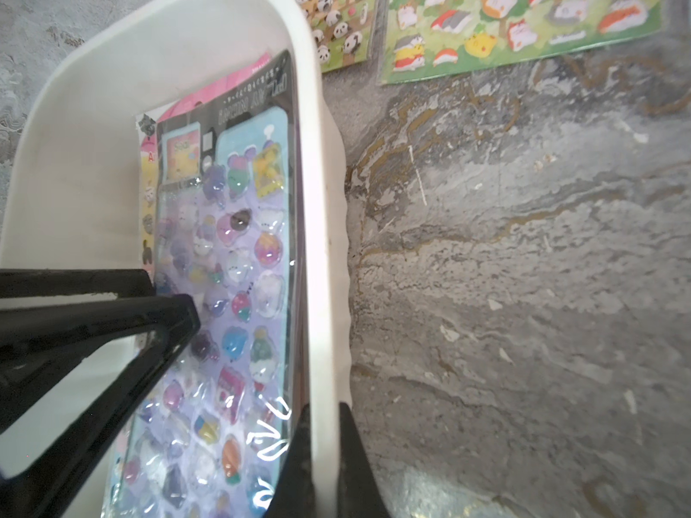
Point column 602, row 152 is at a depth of 10.8 cm.
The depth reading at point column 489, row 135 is 12.2 cm.
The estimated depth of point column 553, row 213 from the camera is 11.1 cm.
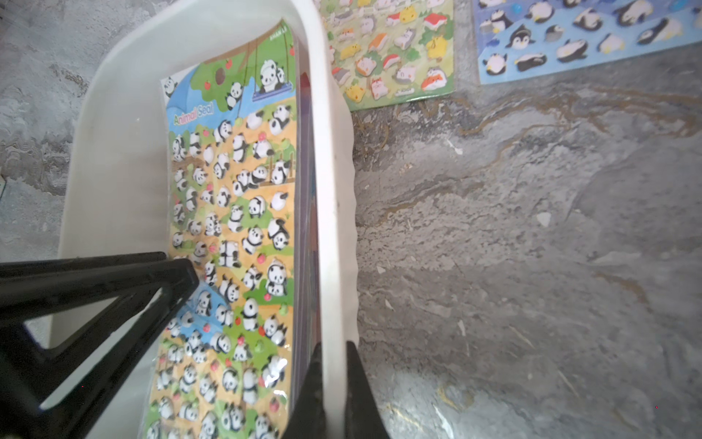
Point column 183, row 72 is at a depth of 14.0 cm.
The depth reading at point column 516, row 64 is 12.1 cm.
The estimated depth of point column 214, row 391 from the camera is 11.6 cm.
